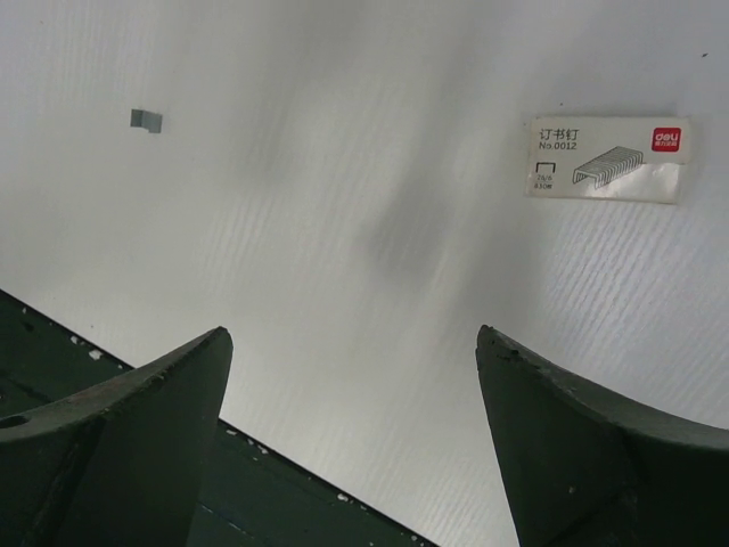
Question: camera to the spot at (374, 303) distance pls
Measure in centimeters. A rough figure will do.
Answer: 22 centimeters

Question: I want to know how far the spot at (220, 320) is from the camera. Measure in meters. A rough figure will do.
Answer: 0.25 meters

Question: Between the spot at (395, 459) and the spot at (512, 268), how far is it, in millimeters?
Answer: 122 millimeters

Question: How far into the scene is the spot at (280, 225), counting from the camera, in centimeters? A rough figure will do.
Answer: 23 centimeters

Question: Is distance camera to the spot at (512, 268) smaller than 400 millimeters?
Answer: Yes

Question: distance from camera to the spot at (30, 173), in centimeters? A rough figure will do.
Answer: 27 centimeters

